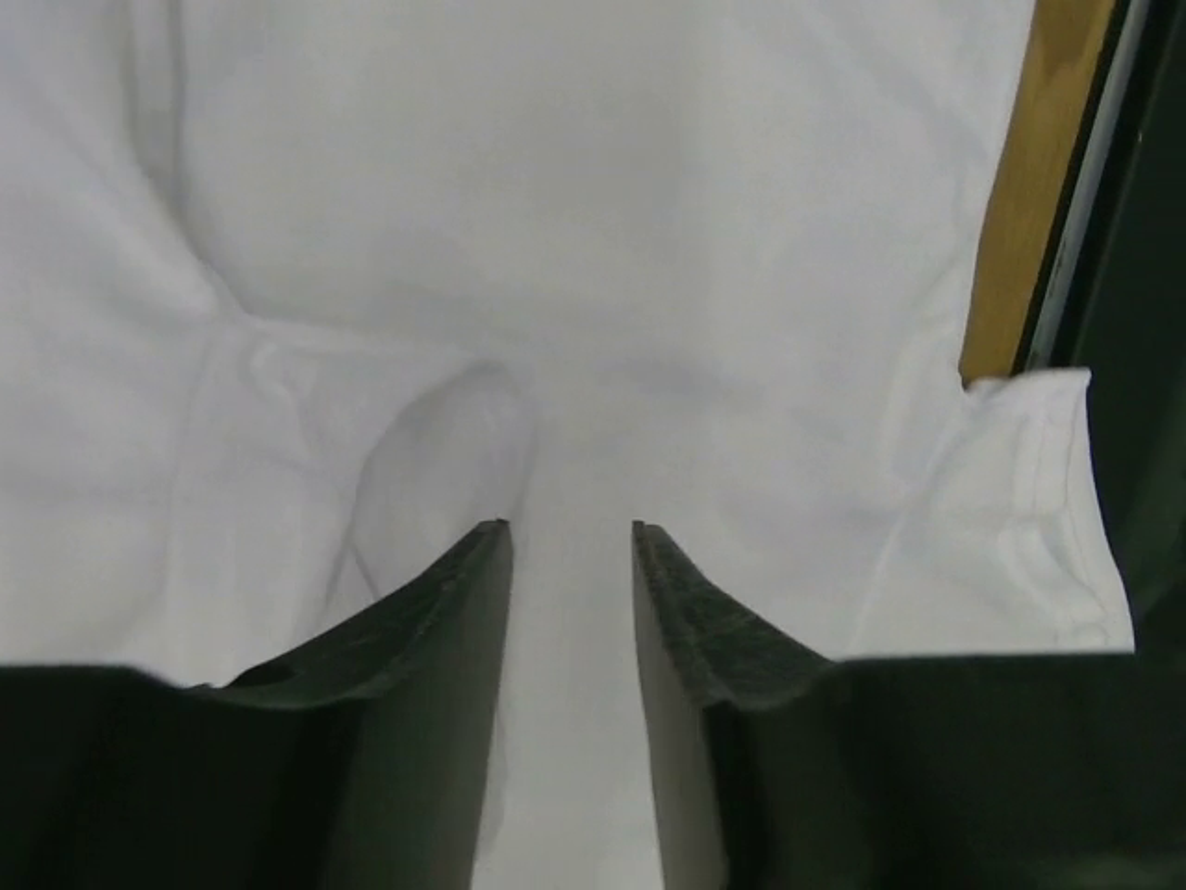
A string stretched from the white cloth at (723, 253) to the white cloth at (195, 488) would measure 153 mm.
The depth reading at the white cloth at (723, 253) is 199 mm.
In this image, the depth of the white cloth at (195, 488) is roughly 186 mm.
